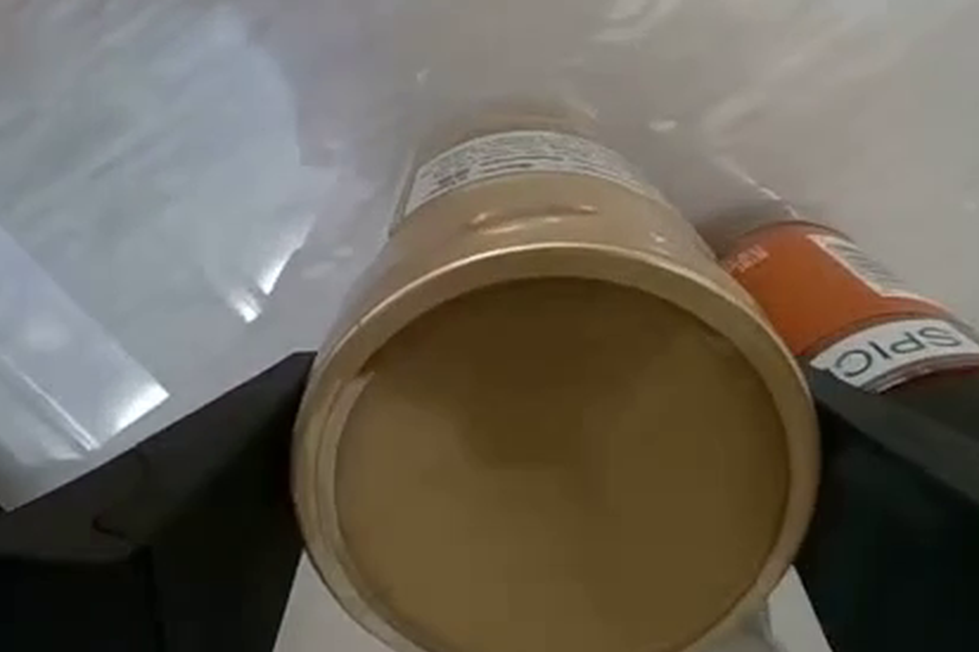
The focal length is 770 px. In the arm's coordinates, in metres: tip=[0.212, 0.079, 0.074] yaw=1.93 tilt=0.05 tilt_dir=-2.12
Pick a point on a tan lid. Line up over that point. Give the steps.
Tan lid: at (560, 477)
Going straight down, the gripper lands at: (545, 391)
Offset right in the picture ~ 0.001 m
Offset up in the picture ~ 0.001 m
Picture right, in the arm's axes = (cos(yaw), sin(yaw)) = (cos(1.93), sin(1.93)) = (-0.352, 0.936)
Picture up, in the arm's axes = (-sin(yaw), cos(yaw)) = (-0.936, -0.352)
Move = offset right * picture right + offset up * picture up = 0.001 * (-0.352, 0.936) + 0.001 * (-0.936, -0.352) = (-0.001, 0.001) m
Goal = tip + move = (0.212, 0.079) + (-0.001, 0.001) = (0.211, 0.080) m
Length of the move = sqrt((-0.001)**2 + 0.001**2) = 0.001 m
Already lined up (within 0.02 m)? 0.001 < 0.02, so yes
